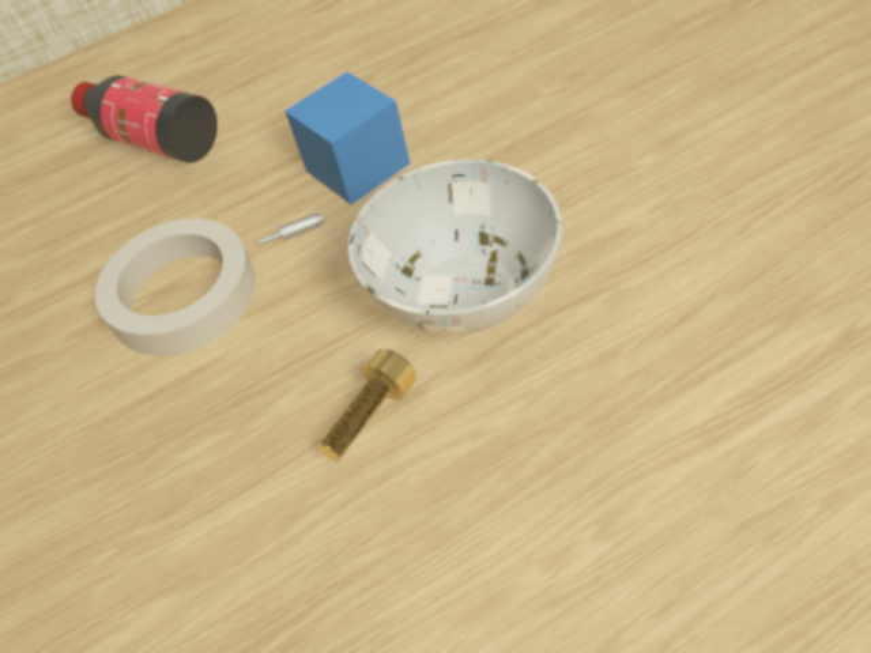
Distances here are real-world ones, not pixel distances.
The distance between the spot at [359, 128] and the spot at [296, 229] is 9 centimetres.
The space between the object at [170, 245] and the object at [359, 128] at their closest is 8 centimetres.
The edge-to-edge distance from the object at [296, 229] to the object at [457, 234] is 8 centimetres.
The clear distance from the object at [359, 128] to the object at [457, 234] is 7 centimetres.
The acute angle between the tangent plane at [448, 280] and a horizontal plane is 0 deg.
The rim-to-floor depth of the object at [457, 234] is 6 centimetres.
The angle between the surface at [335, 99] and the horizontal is 0 deg.
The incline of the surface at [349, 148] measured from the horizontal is 90 deg.
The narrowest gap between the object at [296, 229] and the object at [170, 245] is 1 centimetre.
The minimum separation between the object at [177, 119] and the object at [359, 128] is 9 centimetres.
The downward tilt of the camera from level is 50 deg.
